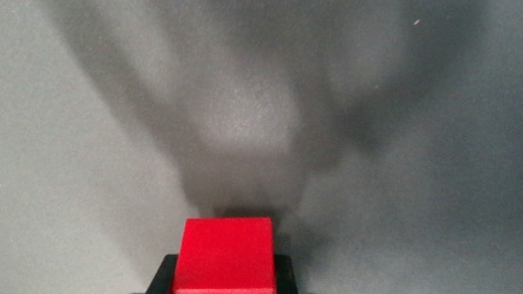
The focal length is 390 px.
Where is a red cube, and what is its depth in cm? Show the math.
Position in the image: (225, 274)
Edges: (173, 281), (274, 281)
Apparent size = 274 - 173 = 101 px
Physical size ≈ 3.3 cm
Distance = focal length * physical size / apparent size = 390 * 3.3 / 101 = 12.7 cm
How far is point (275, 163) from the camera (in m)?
0.157
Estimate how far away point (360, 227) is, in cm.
17.4
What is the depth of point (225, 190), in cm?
16.6
